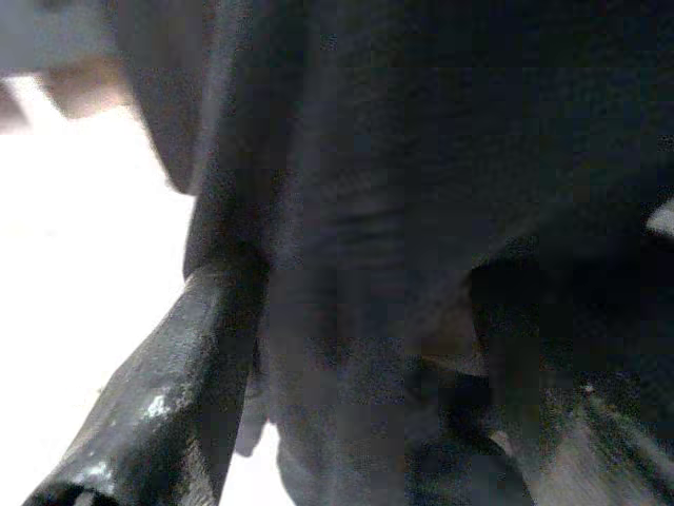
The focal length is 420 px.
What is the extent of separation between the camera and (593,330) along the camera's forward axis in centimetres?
6.7

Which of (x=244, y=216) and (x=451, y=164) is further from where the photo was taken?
(x=244, y=216)

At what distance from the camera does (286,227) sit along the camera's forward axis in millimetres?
86

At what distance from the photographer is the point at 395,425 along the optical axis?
0.328ft

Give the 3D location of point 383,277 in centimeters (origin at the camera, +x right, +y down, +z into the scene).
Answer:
(0.8, 0.4, 7.4)

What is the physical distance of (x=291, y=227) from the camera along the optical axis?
0.274ft

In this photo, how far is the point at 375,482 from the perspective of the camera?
4.51 inches

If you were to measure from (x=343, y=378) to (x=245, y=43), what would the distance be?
7.2 centimetres

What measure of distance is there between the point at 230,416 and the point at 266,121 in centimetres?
5.2

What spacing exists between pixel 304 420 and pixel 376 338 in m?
0.05

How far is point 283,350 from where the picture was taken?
11.2cm

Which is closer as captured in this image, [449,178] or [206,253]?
[449,178]

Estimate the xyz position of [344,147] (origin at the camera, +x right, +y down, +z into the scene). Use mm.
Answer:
(1, -16, 64)

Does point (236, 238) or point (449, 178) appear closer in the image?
point (449, 178)

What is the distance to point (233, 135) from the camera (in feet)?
0.26

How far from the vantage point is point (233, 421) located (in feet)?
0.24

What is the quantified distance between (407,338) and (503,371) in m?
0.02

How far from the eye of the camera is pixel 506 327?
0.07 m

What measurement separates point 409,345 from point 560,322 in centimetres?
2.7

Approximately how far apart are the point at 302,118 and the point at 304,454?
0.364 feet

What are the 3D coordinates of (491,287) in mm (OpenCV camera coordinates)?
(29, 6, 80)
